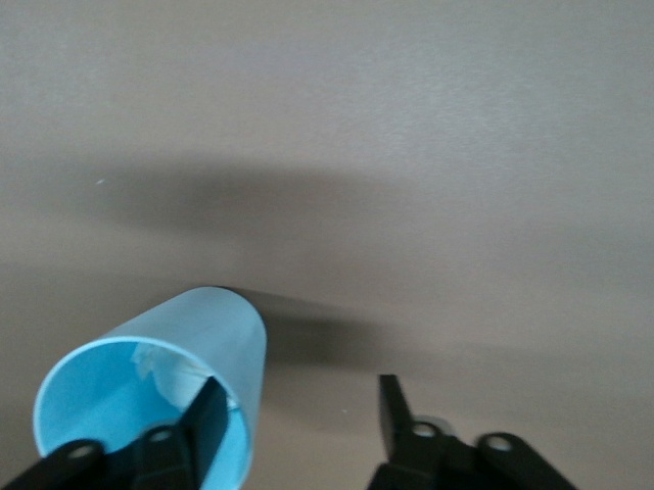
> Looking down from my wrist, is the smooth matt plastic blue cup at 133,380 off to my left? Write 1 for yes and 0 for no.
1
